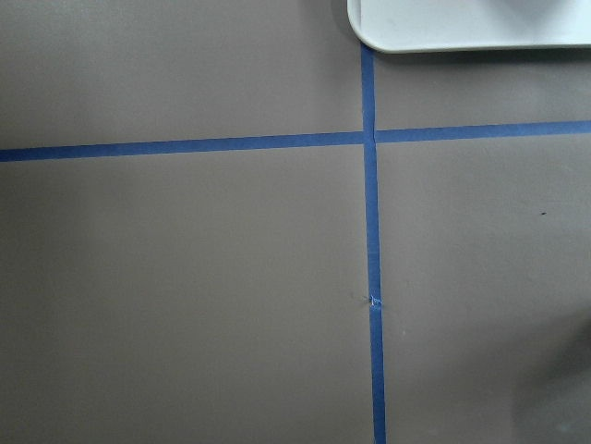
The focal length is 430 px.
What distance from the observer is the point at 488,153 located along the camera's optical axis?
0.342m

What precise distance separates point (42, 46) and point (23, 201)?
0.417 ft

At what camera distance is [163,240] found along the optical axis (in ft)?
1.166

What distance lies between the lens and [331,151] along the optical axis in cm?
34.6

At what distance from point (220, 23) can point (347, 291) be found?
0.239 m

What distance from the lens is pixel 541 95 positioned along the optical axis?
33.8 cm

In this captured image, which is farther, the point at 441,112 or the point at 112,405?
the point at 112,405

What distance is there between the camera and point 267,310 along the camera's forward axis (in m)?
0.356

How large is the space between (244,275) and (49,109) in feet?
0.687

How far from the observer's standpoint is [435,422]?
0.358 m

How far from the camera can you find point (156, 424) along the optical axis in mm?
366

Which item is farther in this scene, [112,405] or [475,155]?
[112,405]

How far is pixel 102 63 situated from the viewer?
0.347 metres

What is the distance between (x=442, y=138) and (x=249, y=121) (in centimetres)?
15.5

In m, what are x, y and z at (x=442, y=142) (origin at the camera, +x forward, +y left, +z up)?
(0.343, -0.117, 0.065)

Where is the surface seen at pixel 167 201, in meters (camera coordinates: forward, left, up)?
(0.353, 0.105, 0.019)

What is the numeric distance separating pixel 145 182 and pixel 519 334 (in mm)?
331

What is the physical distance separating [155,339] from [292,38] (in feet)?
0.887

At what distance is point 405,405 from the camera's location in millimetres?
358

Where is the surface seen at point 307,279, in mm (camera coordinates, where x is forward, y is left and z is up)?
(354, -9, -45)
